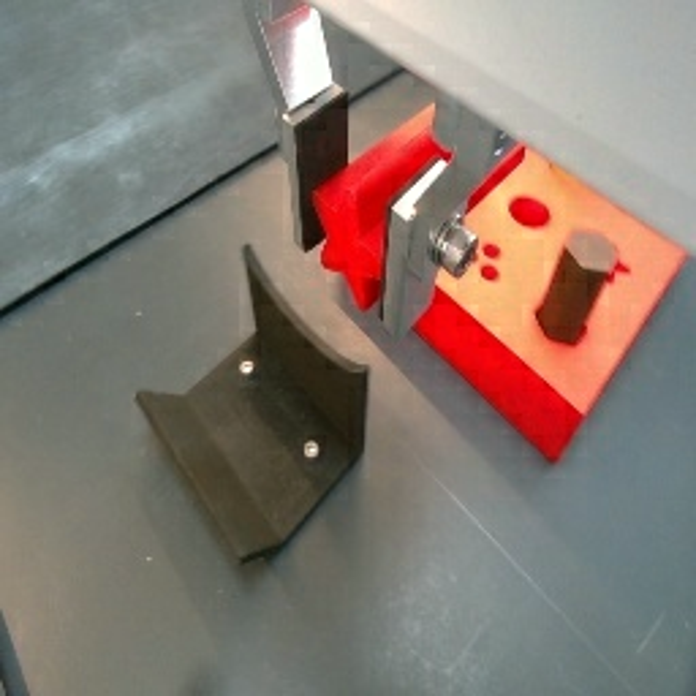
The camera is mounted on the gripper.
more distant: the spot at pixel 613,664 or the spot at pixel 137,91:
the spot at pixel 137,91
the spot at pixel 569,420/the spot at pixel 207,148 farther from lens:
the spot at pixel 207,148
distance camera to the spot at pixel 289,498:
28.3 centimeters
the spot at pixel 205,44 distance to camera:
46.3 centimeters
distance from the spot at pixel 569,420 to the spot at pixel 205,44:
45.3 centimeters
